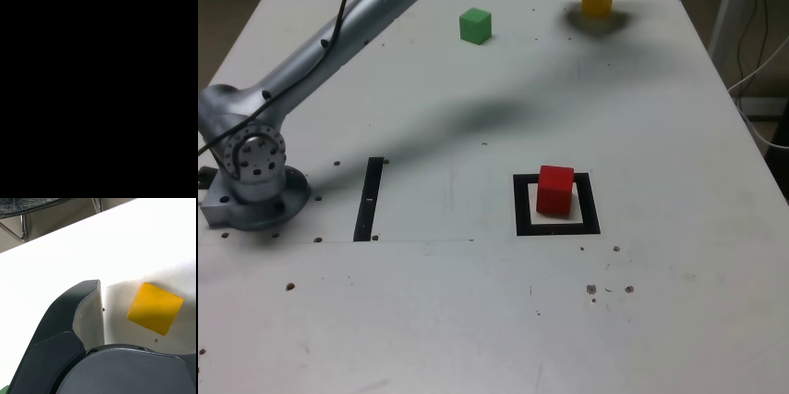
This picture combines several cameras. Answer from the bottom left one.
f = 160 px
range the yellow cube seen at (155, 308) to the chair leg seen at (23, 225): 107.7 cm
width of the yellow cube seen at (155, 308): 4.4 cm
